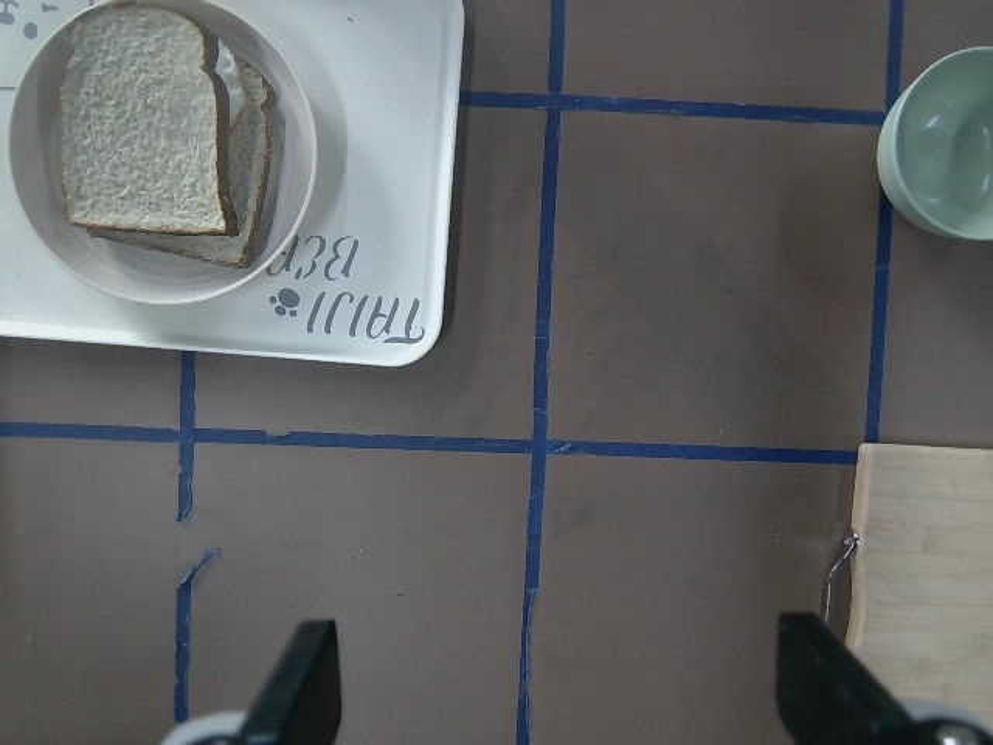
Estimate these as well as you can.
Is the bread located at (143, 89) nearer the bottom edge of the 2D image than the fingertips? no
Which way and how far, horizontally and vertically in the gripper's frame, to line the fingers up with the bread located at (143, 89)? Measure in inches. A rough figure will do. left: 9 / up: 8
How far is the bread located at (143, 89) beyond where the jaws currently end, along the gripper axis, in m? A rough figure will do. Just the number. 0.29
